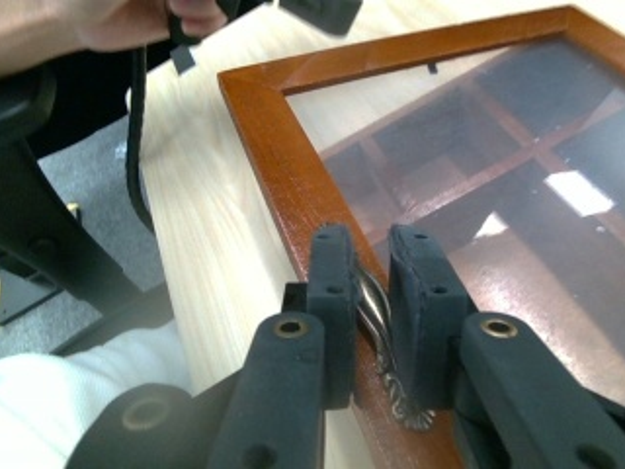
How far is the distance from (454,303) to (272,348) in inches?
1.32

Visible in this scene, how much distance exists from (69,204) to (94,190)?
0.393 ft

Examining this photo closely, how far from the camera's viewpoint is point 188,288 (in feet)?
0.969

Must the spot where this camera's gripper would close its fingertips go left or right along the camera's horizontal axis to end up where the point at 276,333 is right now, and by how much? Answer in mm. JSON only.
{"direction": "left", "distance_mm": 20}

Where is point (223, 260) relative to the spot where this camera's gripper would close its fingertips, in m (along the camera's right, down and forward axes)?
(-0.075, 0.012, 0.184)

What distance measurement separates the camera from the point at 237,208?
317mm

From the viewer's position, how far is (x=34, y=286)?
142.2 centimetres

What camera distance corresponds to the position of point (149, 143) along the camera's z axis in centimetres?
39.4

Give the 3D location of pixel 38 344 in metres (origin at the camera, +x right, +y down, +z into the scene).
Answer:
(-0.834, 0.337, 1.324)

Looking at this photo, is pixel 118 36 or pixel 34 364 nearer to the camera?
pixel 118 36

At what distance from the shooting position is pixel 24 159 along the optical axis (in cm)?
37.4

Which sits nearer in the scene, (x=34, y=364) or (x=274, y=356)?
(x=274, y=356)

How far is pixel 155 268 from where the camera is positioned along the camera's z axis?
1379 mm

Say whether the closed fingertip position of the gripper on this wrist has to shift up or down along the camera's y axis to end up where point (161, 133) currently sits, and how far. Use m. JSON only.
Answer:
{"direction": "up", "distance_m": 0.099}

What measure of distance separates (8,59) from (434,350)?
358 millimetres

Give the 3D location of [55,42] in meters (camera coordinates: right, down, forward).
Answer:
(-0.177, -0.133, 0.300)

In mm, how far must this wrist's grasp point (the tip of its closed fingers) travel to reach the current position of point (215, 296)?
192

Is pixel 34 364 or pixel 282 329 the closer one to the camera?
pixel 282 329

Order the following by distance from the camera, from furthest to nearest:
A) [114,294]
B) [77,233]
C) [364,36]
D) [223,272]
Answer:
[114,294] → [77,233] → [364,36] → [223,272]

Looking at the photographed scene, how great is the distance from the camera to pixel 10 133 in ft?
1.047

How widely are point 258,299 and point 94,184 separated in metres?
1.679

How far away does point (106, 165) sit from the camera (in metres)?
1.756

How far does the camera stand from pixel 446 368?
0.079 m

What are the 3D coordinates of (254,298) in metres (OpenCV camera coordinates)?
(-0.036, 0.040, 0.273)

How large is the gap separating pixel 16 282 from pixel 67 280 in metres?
1.219

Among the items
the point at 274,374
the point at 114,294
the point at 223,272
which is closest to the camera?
the point at 274,374

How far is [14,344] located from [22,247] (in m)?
1.176
